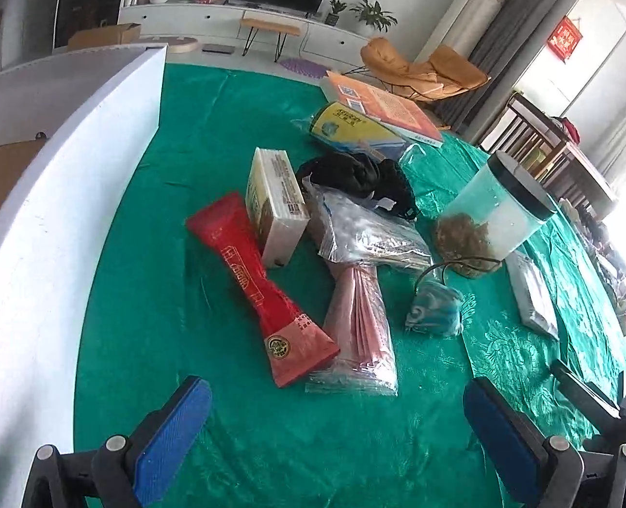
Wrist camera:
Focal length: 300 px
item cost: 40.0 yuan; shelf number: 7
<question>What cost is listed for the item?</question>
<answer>40.0 yuan</answer>
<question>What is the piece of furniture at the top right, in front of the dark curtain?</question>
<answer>A tan lounge chair</answer>
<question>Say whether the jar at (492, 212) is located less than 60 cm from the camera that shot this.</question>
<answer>yes</answer>
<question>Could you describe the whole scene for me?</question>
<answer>An assortment of packets, boxes and bags lies on a shiny green cloth, along with a clear jar with a dark lid. Two dark gripper jaws with blue pads reach in from the bottom of the picture. Behind the table is a living area with a white cabinet, potted plants and a tan chair.</answer>
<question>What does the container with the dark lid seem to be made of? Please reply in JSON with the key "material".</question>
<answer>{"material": "clear plastic or glass"}</answer>
